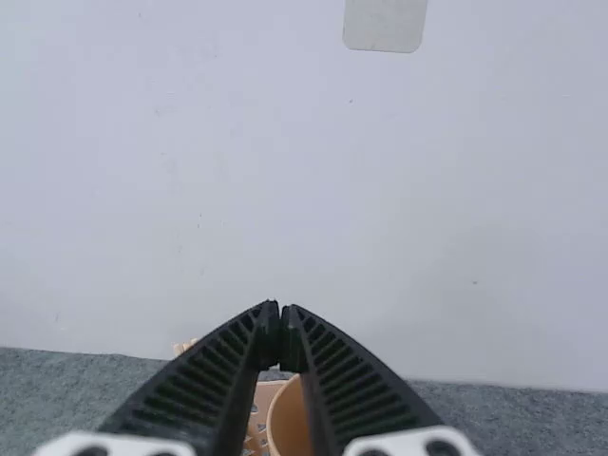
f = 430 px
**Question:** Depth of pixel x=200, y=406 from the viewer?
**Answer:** 3.4 in

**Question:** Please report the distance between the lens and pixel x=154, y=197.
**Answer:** 15.5 in

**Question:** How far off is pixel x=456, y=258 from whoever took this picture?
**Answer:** 15.4 in

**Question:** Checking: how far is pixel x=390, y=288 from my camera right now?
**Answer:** 16.4 in

